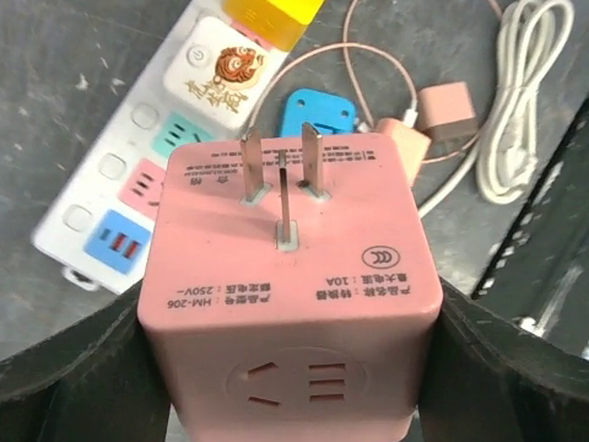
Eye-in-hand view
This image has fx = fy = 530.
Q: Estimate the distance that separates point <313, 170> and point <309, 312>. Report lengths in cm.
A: 3.6 centimeters
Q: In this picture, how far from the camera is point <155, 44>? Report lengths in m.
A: 0.402 meters
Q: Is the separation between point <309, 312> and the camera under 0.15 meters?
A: Yes
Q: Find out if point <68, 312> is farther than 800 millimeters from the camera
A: No
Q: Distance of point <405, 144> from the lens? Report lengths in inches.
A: 15.9 inches
